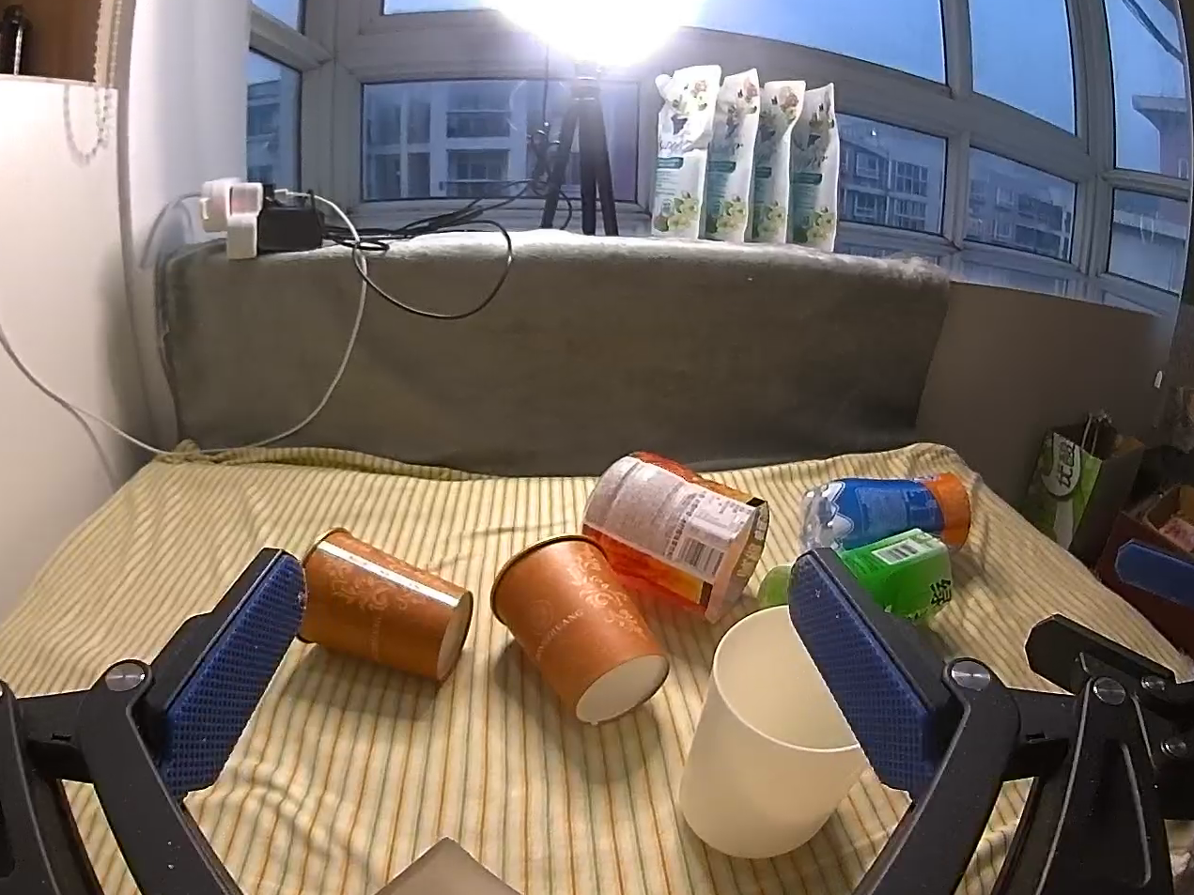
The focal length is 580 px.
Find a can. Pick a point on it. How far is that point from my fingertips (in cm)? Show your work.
Where the fingertips would meet: at (547, 536), depth ≈ 13.1 cm
Can: at (676, 536), depth ≈ 31.1 cm
Forward = object depth - fingertip depth = 31.1 - 13.1 = 18.0 cm
Right of the fingertips ≈ 7.2 cm
Down from the fingertips ≈ 5.0 cm
Total distance = √(forward² + right² + down²) = √(18.0² + 7.2² + 5.0²) = 20.0 cm
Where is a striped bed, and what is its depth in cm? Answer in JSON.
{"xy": [371, 776], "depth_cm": 21.5}
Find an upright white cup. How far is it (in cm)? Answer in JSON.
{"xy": [766, 748], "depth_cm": 14.7}
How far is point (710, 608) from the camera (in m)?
0.300
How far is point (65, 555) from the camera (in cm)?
32.3
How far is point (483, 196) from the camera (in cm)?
125.9
